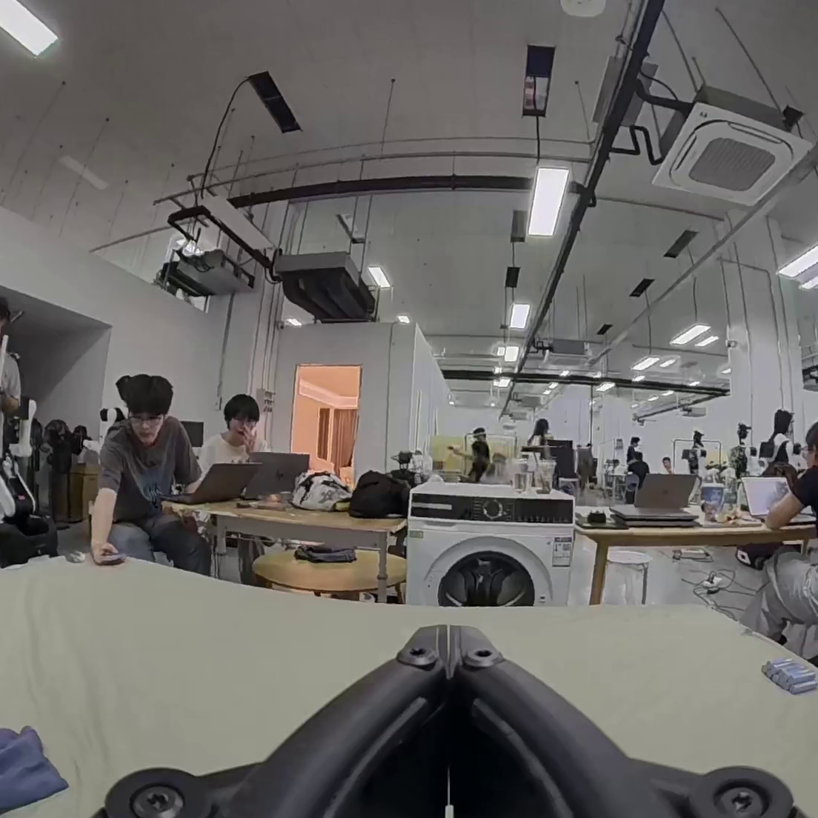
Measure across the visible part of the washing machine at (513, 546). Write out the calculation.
Actual span ≈ 57.9 cm
Edge pixels: (407, 542), (572, 549)
Span in the image = √((572 − 407)² + (549 − 542)²) = 165 px
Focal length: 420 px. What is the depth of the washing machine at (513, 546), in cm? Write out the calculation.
Distance from the camera = focal length × actual span / span in the image = 420 × 57.9 / 165 = 147.4 cm
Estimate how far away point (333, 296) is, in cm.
560.3
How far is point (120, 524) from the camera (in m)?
1.502
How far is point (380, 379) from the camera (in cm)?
643.9
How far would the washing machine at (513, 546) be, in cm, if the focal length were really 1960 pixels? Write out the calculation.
Distance from the camera = focal length × actual span / span in the image = 1960 × 57.9 / 165 = 687.8 cm
